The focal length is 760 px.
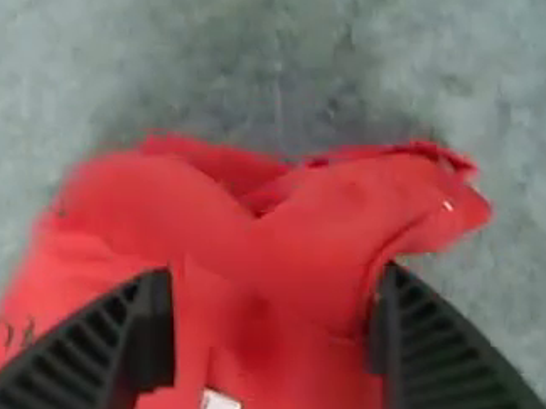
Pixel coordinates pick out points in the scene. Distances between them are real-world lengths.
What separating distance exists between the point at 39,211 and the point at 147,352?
176 mm

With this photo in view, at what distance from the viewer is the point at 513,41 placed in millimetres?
289

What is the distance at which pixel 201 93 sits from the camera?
284mm

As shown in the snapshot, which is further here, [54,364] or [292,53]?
[292,53]

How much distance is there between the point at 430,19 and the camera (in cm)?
28.7

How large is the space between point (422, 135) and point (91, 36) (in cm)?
12.9

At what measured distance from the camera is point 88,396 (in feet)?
0.333

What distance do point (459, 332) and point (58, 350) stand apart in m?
0.057

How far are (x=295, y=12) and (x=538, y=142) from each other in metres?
0.101

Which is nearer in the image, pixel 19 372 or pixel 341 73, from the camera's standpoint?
pixel 19 372

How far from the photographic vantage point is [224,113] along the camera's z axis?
285 millimetres

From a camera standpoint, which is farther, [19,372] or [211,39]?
[211,39]

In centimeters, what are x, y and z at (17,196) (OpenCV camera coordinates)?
(-9.7, -0.3, 28.5)

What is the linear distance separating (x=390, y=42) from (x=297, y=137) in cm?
4.9

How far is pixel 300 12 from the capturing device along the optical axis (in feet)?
0.932

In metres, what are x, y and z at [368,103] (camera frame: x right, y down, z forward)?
(0.035, -0.038, 0.287)

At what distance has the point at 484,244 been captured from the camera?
0.957ft

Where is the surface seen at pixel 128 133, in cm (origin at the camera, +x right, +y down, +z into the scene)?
(-5.4, -2.7, 28.5)

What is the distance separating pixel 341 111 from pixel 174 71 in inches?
2.53

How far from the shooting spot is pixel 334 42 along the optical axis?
285 mm

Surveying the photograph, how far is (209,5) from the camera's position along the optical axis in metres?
0.282
